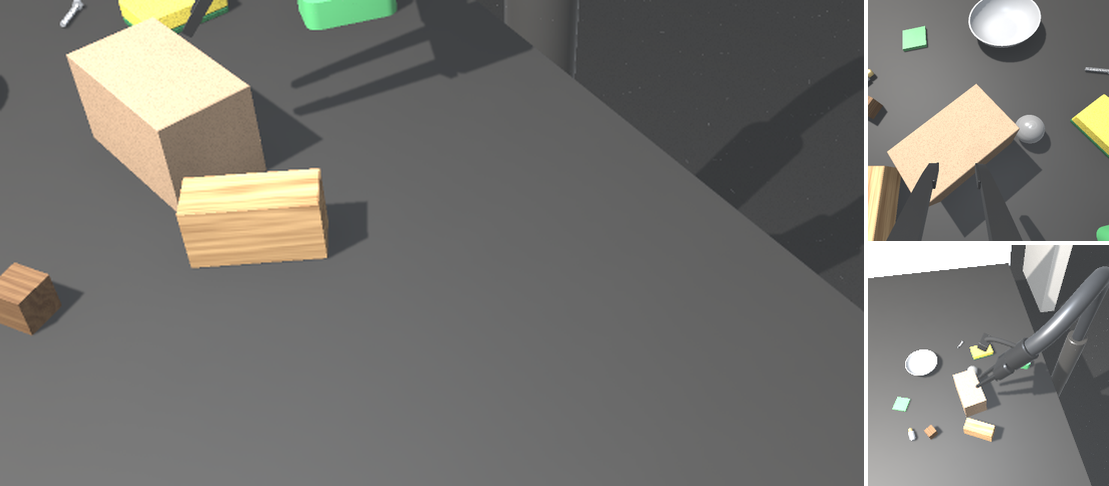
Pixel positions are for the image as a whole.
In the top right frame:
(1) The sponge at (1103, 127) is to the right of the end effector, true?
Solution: Yep
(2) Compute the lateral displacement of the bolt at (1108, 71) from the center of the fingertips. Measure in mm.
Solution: 251 mm to the right
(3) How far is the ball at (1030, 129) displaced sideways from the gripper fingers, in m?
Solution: 0.101 m to the right
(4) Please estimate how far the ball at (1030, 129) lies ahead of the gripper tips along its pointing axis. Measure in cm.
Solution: About 7.9 cm
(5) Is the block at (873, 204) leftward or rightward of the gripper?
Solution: Left
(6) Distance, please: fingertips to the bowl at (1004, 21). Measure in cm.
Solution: About 32.5 cm
